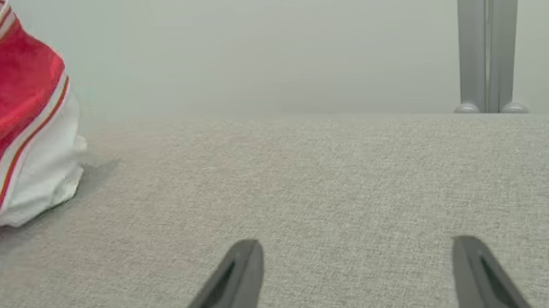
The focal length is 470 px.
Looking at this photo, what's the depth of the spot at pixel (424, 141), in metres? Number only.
0.37
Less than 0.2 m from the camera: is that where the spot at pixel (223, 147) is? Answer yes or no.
no
